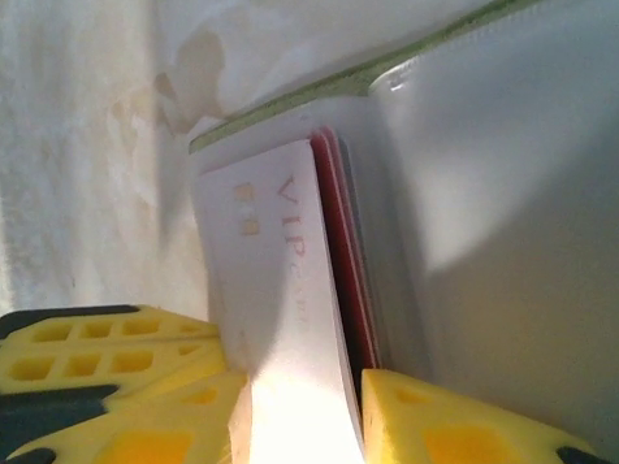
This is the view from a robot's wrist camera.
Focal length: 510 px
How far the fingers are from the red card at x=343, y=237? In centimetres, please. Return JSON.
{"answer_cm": 3}
